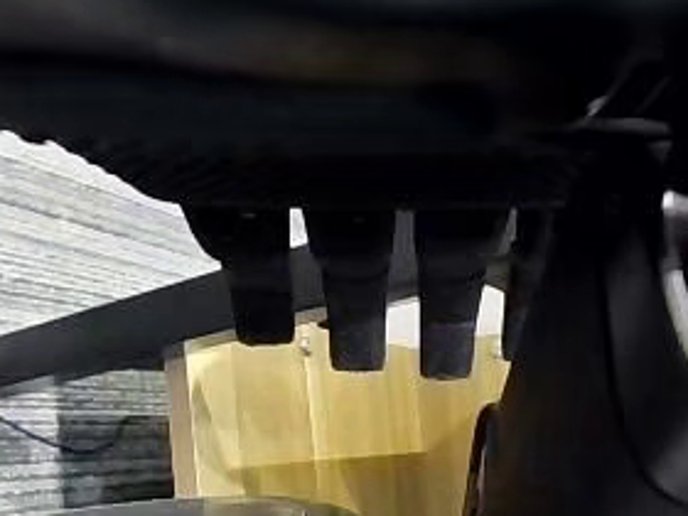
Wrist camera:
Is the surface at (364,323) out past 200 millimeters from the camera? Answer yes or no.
No.
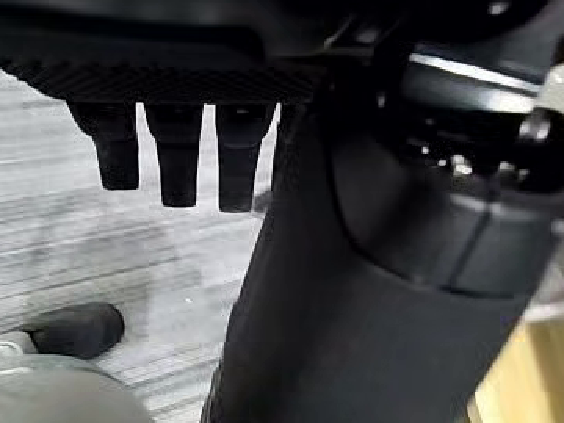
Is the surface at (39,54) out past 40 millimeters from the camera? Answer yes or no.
Yes.
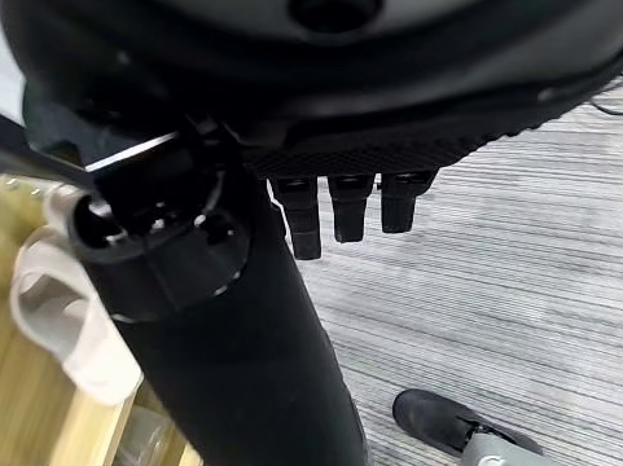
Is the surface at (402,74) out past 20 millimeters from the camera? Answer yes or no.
Yes.
